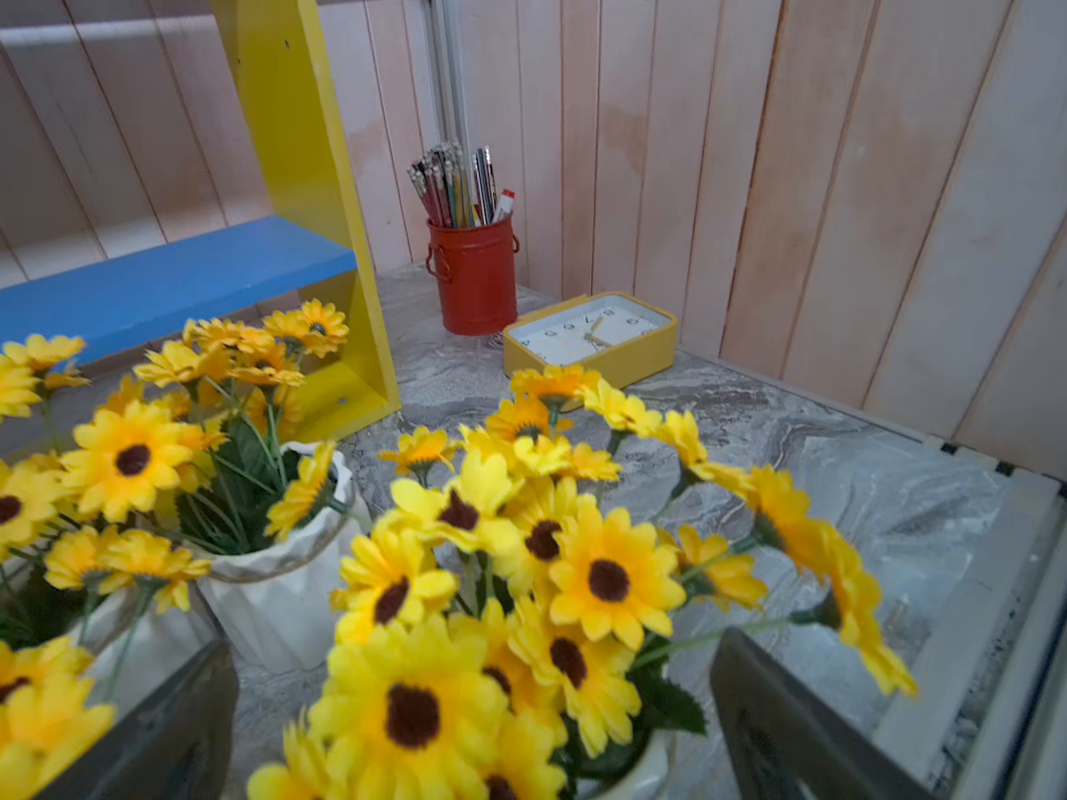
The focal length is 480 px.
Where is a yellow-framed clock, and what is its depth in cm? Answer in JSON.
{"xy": [608, 332], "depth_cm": 45.2}
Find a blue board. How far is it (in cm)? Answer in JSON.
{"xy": [130, 300], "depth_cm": 32.5}
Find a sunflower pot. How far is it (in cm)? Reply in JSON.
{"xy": [264, 589], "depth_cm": 22.8}
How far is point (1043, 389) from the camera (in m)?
0.344
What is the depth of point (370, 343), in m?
0.407
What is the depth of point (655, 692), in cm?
13.6
